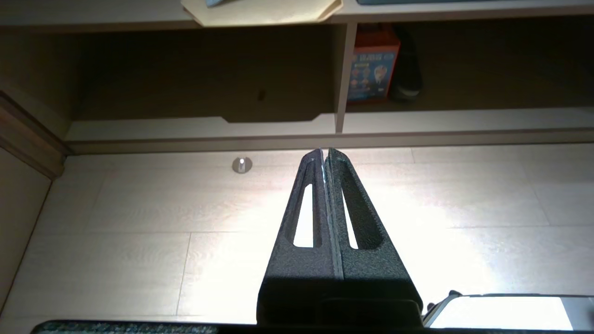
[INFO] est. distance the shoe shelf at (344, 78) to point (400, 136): 27.9 cm
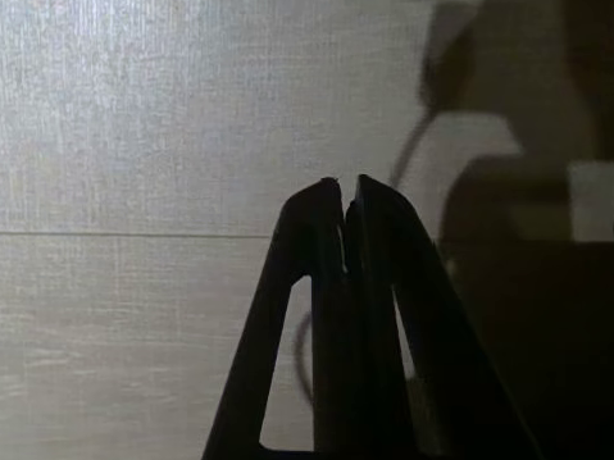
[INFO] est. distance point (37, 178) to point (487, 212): 27.5 cm
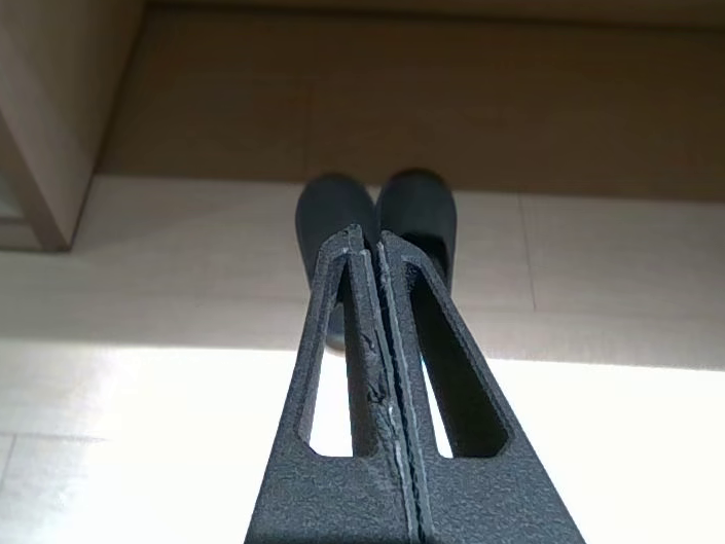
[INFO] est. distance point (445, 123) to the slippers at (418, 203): 20.9 cm
